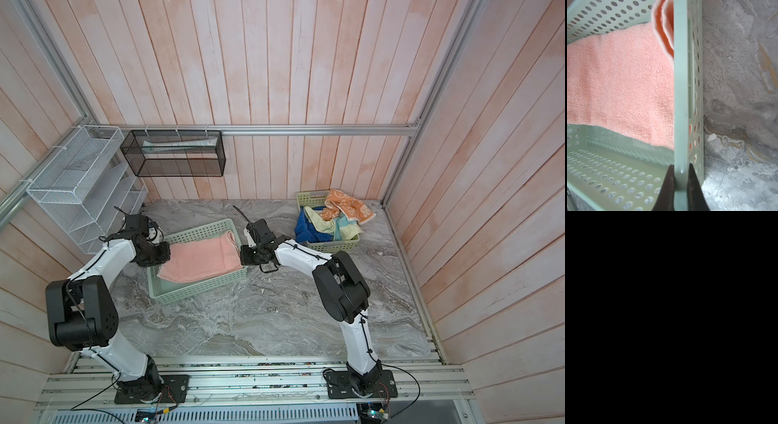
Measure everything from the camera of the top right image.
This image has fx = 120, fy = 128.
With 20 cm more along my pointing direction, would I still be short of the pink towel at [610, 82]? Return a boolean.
False
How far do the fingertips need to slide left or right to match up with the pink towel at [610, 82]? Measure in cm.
Left 12.3 cm
